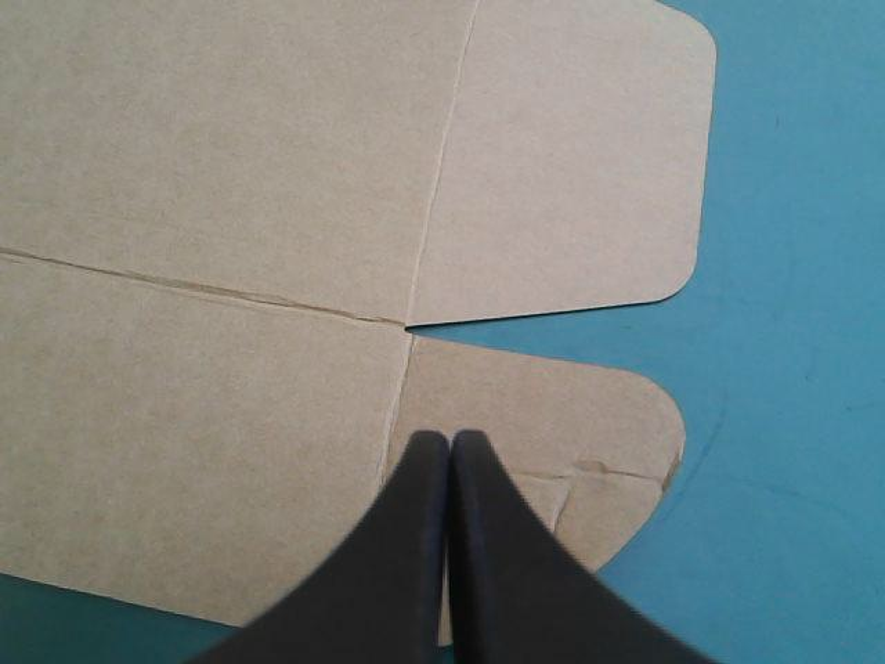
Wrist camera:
L/R of the box at 209,209 w.r.t. gripper:
left
end effector approach distance the box at 209,209:
14.6 cm
Vertical gripper aim correction toward the box at 209,209 (wrist cam):
up
